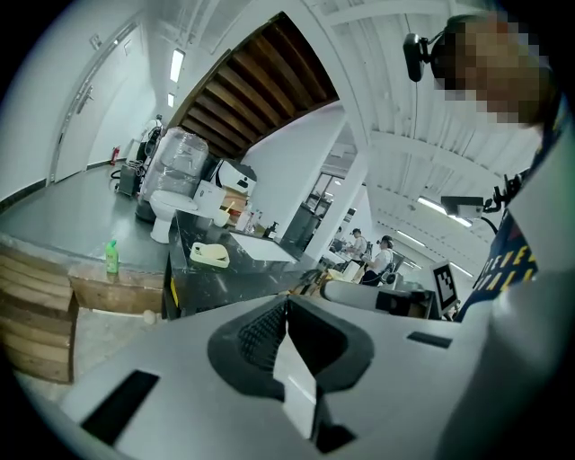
The spot at <346, 166> or the spot at <398, 153>: which one is farther away from the camera?
Answer: spot at <346, 166>
Please verify whether the lens is less than 20 feet from the spot at <381, 186>. Yes or no?
Answer: yes
Could you estimate how far the spot at <309, 223> is from the camera (feet)?
Answer: 7.7
Tell me whether the spot at <387, 184> is closer to the camera than the spot at <336, 121>. Yes or no?
Answer: no
What's the length of the vector from the spot at <387, 184> to the spot at <168, 287> (feet)?
Answer: 13.7
Say the depth of the spot at <168, 287>. I need it in feet.
Answer: 2.1
Compute the norm of the vector from the spot at <309, 223> to the spot at <346, 166>. I need it in feet.
Answer: 7.7
